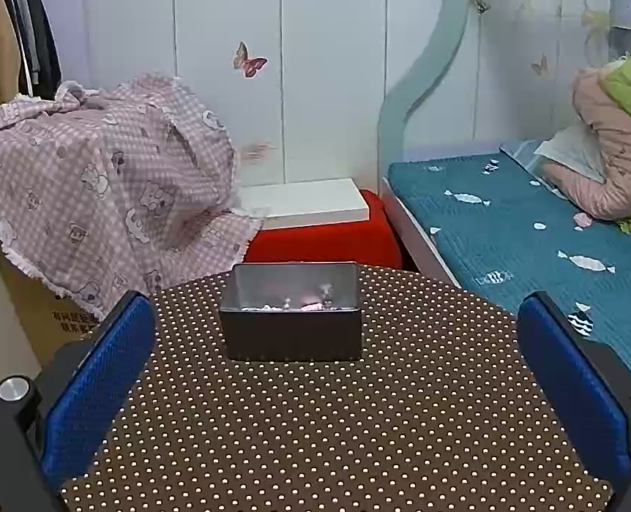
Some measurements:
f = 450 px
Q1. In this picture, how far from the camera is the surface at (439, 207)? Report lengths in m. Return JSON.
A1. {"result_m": 1.42}

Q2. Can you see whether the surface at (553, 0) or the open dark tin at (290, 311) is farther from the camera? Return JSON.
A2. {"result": "surface at (553, 0)"}

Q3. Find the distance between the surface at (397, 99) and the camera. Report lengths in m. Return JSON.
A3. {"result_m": 1.64}

